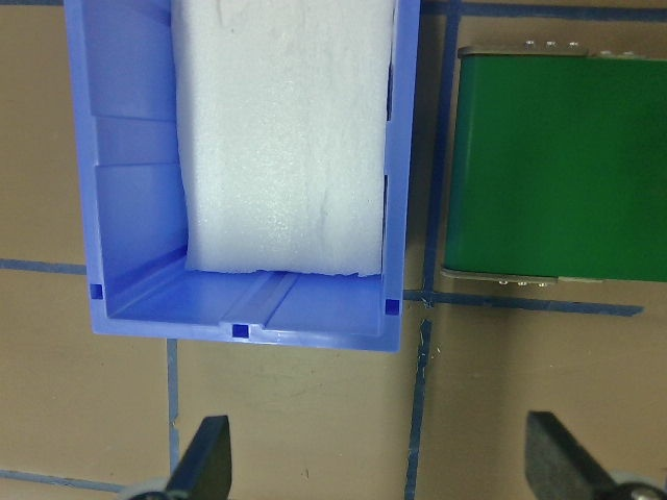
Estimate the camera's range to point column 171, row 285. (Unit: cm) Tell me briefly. Point column 171, row 285 sits 38 centimeters from the camera.
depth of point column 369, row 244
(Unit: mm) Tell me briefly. The z-distance from the camera to point column 369, row 244 is 397 millimeters.
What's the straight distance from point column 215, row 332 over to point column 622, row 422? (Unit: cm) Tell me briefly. As the crow flies, point column 215, row 332 to point column 622, row 422 is 38 centimeters.
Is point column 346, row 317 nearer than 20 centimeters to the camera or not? nope
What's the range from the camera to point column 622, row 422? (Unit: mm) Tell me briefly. From the lens, point column 622, row 422 is about 441 millimeters away.
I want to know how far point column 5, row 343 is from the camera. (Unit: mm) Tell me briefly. The camera sees point column 5, row 343 at a depth of 488 millimeters.
